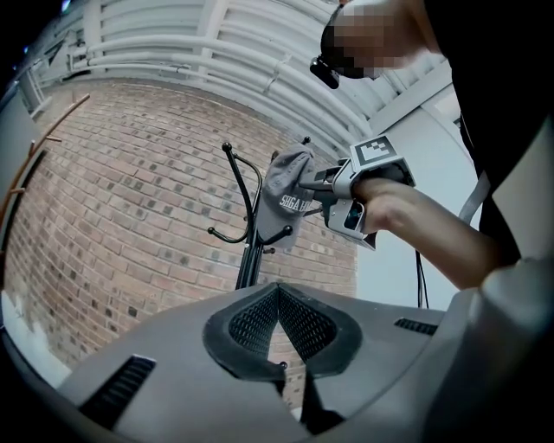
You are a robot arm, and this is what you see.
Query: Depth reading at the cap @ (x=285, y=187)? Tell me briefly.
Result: 275 mm, roughly.
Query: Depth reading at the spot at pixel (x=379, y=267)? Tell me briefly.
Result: 788 mm, roughly.
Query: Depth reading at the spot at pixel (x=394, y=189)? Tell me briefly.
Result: 130 mm, roughly.
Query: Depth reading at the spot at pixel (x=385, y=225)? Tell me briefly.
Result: 142 mm, roughly.
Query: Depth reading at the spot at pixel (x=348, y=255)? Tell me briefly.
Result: 924 mm, roughly.
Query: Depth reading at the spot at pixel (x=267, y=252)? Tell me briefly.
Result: 436 mm, roughly.
